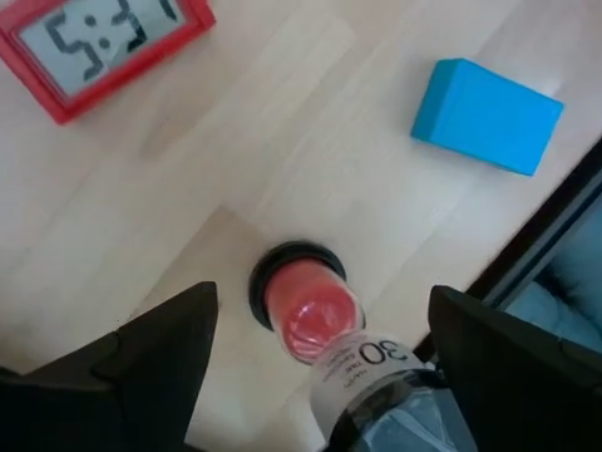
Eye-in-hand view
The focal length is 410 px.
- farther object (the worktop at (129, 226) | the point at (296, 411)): point at (296, 411)
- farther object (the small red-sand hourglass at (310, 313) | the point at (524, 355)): small red-sand hourglass at (310, 313)
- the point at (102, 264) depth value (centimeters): 16
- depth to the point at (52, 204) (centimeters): 15
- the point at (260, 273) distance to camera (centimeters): 18
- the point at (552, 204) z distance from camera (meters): 0.23
